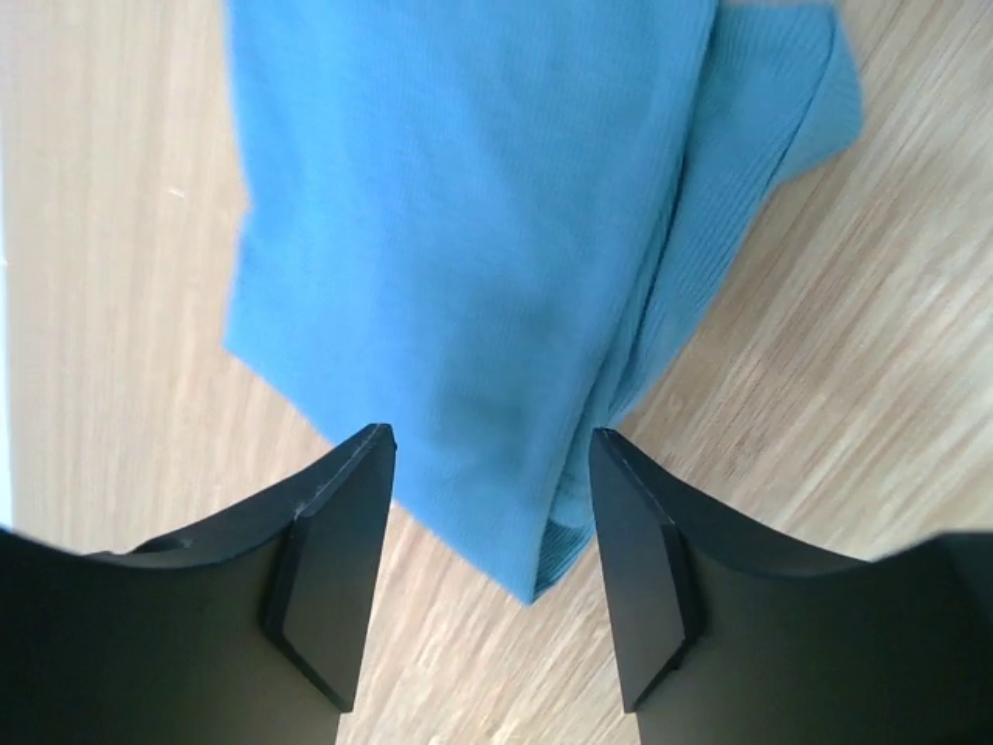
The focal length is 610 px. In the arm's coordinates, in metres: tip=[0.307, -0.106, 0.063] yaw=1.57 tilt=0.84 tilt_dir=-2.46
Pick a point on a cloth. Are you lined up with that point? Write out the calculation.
Cloth: at (508, 194)
Where the gripper would land if lowered straight down: (544, 416)
Error right in the image ≈ -0.014 m
Error up in the image ≈ 0.060 m
Image right, in the arm's axes = (cos(yaw), sin(yaw)) = (cos(1.57), sin(1.57)) = (0.001, 1.000)
Image up, in the arm's axes = (-sin(yaw), cos(yaw)) = (-1.000, 0.001)
Move = error right * image right + error up * image up = -0.014 * (0.001, 1.000) + 0.060 * (-1.000, 0.001) = (-0.060, -0.014) m
New position = tip + move = (0.307, -0.106) + (-0.060, -0.014) = (0.247, -0.120) m
Length of the move = sqrt((-0.060)^2 + (-0.014)^2) = 0.062 m
Lined up (within 0.02 m)? 0.062 >= 0.02, so no
